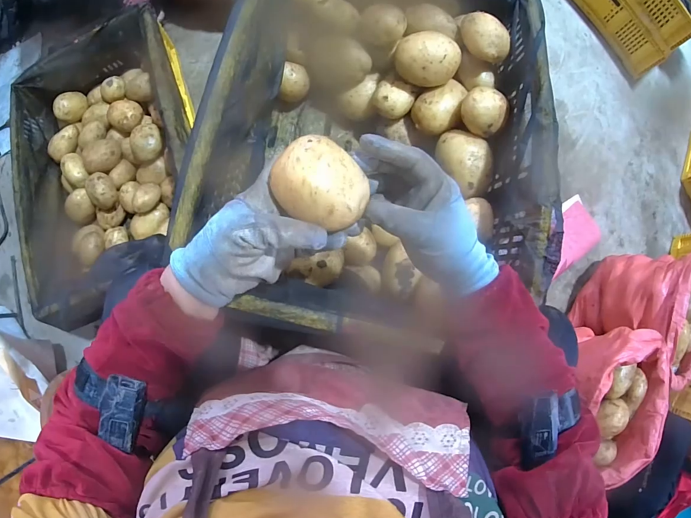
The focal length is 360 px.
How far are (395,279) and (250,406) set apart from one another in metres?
0.291

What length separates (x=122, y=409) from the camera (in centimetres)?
22.9

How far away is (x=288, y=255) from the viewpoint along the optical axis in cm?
32.0

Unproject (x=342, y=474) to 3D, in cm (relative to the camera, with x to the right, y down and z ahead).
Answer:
(0.4, 14.7, 21.9)

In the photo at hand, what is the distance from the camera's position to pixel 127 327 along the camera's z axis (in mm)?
256

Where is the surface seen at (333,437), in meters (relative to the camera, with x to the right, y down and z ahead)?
(-0.005, 0.132, 0.249)

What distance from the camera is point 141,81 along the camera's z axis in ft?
2.142

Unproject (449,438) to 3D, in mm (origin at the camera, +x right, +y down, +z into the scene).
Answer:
(90, 140, 260)

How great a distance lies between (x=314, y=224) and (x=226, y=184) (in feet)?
0.643

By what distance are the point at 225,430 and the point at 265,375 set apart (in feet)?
0.332

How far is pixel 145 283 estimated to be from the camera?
0.276 metres

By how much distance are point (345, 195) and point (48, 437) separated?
0.328 metres

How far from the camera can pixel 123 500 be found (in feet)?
0.611

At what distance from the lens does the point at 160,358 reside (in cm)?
27.0

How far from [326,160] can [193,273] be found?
13.8 centimetres

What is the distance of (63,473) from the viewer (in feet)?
0.541

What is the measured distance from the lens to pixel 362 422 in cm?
26.9

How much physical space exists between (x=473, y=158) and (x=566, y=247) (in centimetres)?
49.3
